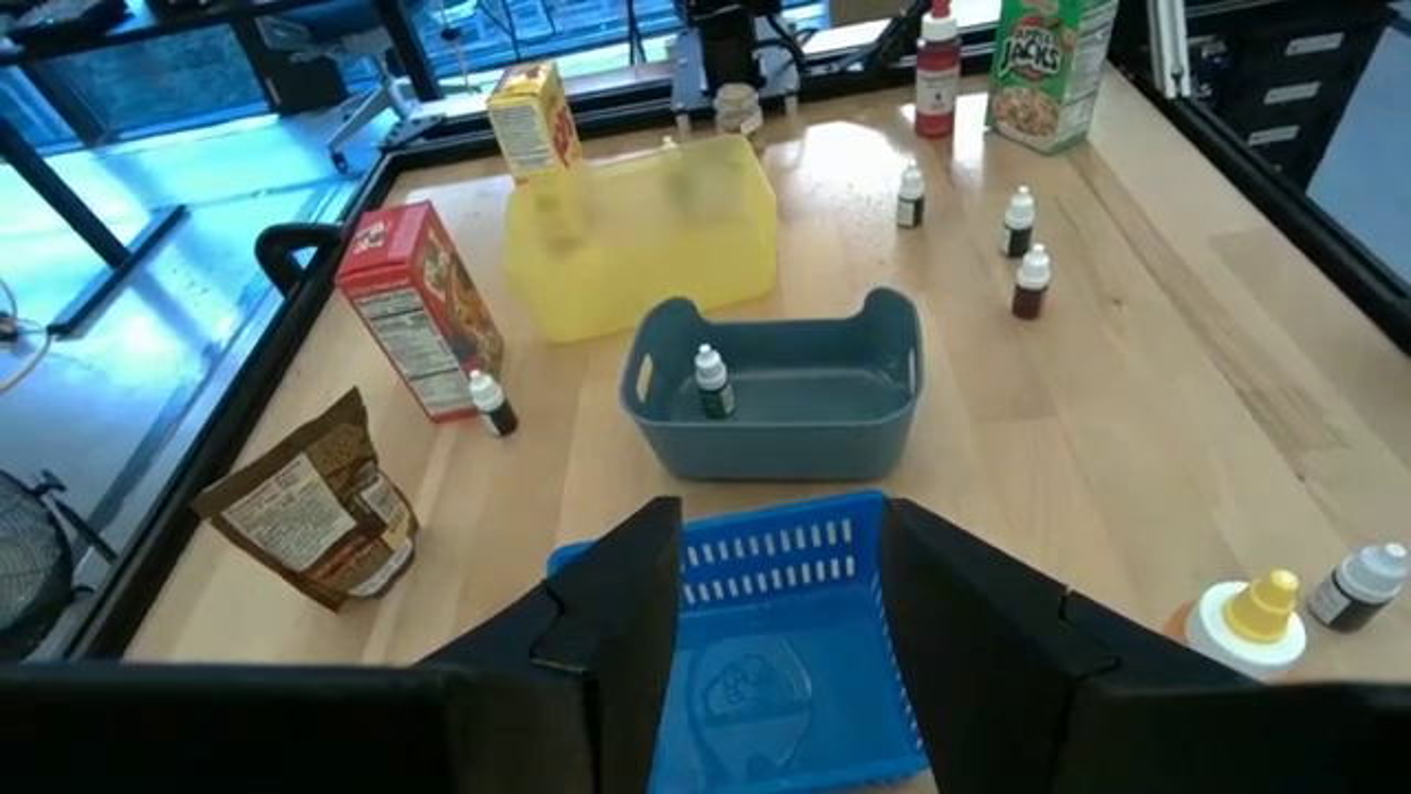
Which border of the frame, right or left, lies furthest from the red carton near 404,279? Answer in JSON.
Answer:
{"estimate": "right"}
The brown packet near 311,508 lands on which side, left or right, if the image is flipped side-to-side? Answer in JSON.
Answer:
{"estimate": "right"}
